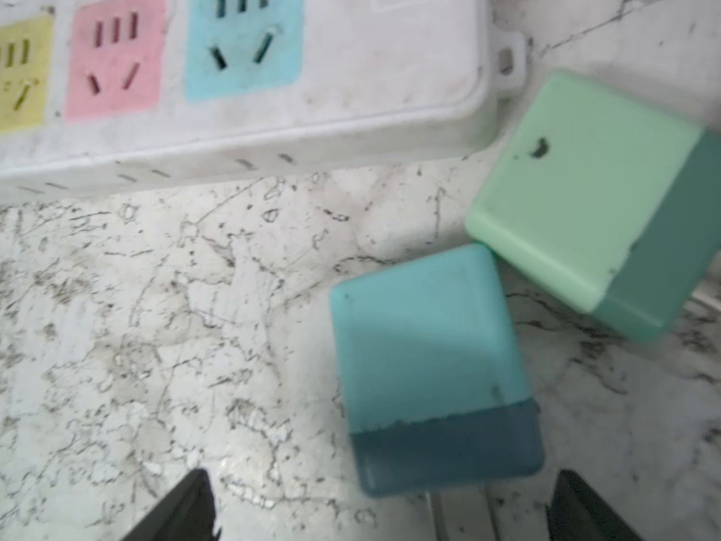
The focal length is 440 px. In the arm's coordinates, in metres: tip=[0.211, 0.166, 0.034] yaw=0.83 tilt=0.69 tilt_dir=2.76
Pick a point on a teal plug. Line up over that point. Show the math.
Teal plug: pixel (434, 366)
Where the gripper would land: (391, 501)
Gap right in the image ≈ 0.010 m
Gap up in the image ≈ 0.027 m
Image right, in the arm's axes = (cos(yaw), sin(yaw)) = (cos(0.83), sin(0.83)) = (0.675, 0.738)
Image up, in the arm's axes = (-sin(yaw), cos(yaw)) = (-0.738, 0.675)
Move = gap right · image right + gap up · image up = 0.010 · (0.675, 0.738) + 0.027 · (-0.738, 0.675) = (-0.013, 0.026) m
Target = tip + move = (0.211, 0.166) + (-0.013, 0.026) = (0.198, 0.192) m
Length of the move = √((-0.013)² + 0.026²) = 0.029 m
Already lined up (within 0.02 m)? 0.029 ≥ 0.02, so no
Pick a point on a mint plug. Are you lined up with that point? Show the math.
Mint plug: pixel (603, 197)
Where the gripper would land: (391, 501)
Gap right in the image ≈ 0.047 m
Gap up in the image ≈ 0.060 m
Image right, in the arm's axes = (cos(yaw), sin(yaw)) = (cos(0.83), sin(0.83)) = (0.675, 0.738)
Image up, in the arm's axes = (-sin(yaw), cos(yaw)) = (-0.738, 0.675)
Move = gap right · image right + gap up · image up = 0.047 · (0.675, 0.738) + 0.060 · (-0.738, 0.675) = (-0.013, 0.075) m
Target = tip + move = (0.211, 0.166) + (-0.013, 0.075) = (0.198, 0.241) m
Length of the move = √((-0.013)² + 0.075²) = 0.076 m
Lined up (within 0.02 m)? 0.076 ≥ 0.02, so no
